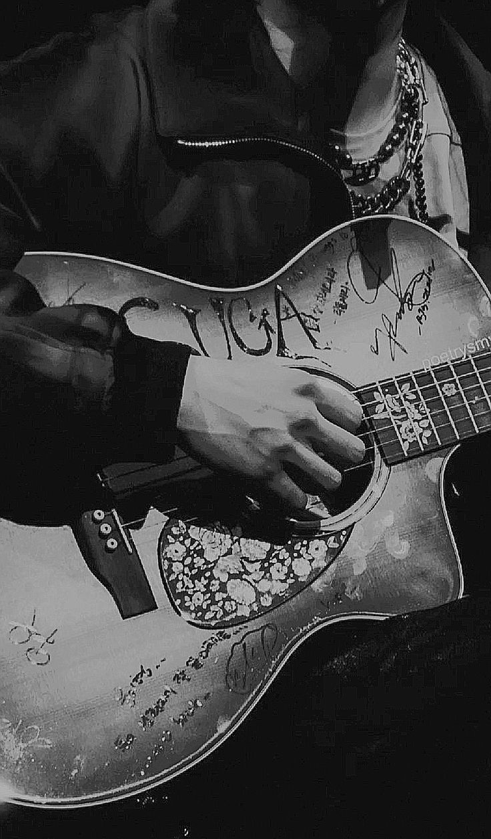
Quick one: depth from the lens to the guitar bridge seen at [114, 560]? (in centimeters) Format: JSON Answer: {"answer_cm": 110.5}
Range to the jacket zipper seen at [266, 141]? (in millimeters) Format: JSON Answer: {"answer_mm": 1167}
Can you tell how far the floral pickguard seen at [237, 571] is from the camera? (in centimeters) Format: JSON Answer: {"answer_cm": 113.8}
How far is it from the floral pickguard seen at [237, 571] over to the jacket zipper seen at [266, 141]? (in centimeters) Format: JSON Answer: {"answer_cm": 40.7}
